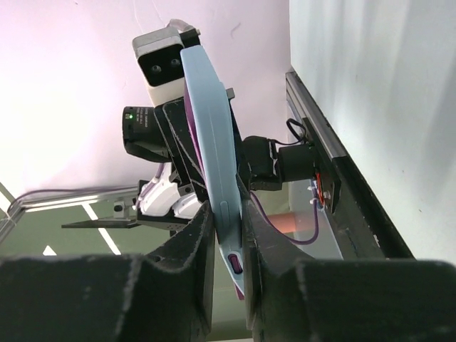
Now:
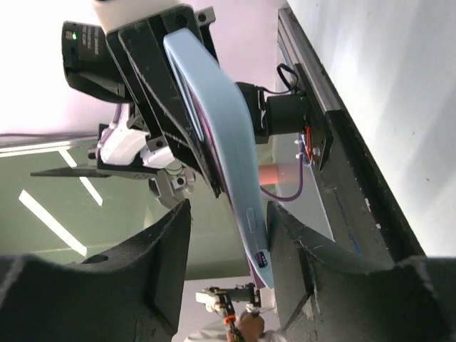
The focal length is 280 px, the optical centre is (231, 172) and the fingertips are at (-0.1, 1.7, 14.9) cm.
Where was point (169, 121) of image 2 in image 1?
[195, 170]
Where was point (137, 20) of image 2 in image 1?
[177, 98]
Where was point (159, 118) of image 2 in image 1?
[188, 168]
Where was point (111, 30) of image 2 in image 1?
[158, 105]
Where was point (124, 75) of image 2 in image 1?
[165, 137]
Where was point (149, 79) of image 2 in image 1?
[181, 138]
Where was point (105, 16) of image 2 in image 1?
[155, 95]
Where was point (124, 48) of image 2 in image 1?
[166, 117]
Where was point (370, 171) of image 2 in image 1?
[376, 210]
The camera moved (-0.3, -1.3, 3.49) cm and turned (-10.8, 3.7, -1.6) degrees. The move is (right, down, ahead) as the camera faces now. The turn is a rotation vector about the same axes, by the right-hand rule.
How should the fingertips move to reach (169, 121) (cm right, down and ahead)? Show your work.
In image 1: (195, 170)
Lens distortion: small
Without the rotation = (195, 170) rotated by (10.8, -3.7, 1.6) degrees = (176, 115)
Disparity in x = 176 − 169 = 7 px, too small to triangulate
Depth ≈ 20.7 cm
Right of the camera = (x − centre x) × depth ÷ focal length = (169 − 231) × 20.7 ÷ 280 = -4.6 cm
Down from the camera = (y − centre y) × depth ÷ focal length = (121 − 172) × 20.7 ÷ 280 = -3.8 cm
From the fingertips = (right, down, depth) − fingertips = (-4.6, -3.8, 20.7) − (-0.1, 1.7, 14.9) = (-4.5, -5.5, 5.8) cm
Is that point where the fingertips would close? no
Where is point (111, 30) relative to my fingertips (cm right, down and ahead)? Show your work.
In image 1: (158, 105)
Lens distortion: too large to triangulate
Depth ≈ 18.2 cm
Right of the camera ≈ -7.9 cm
Down from the camera ≈ -9.4 cm
From the fingertips = (right, down, depth) − fingertips = (-7.9, -9.4, 18.2) − (-0.1, 1.7, 14.9) = (-7.8, -11.1, 3.3) cm
Is that point where the fingertips would close? no
